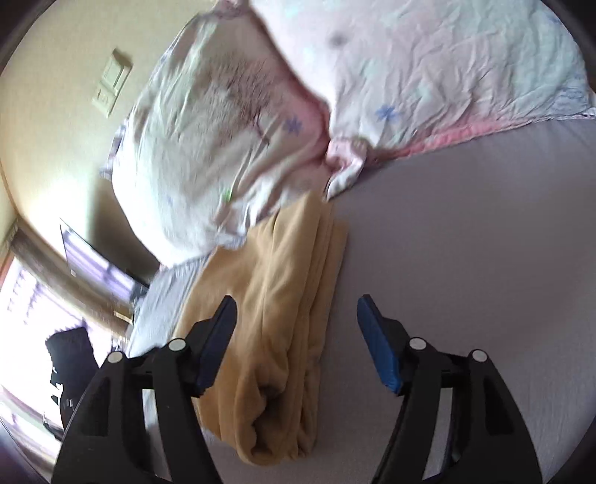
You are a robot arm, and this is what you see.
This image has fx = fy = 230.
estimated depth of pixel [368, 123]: 0.214 metres.
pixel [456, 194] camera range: 0.174 metres.
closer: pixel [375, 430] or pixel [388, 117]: Pixel [375, 430].
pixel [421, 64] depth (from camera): 0.137 metres.
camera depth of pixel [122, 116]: 0.383 metres.
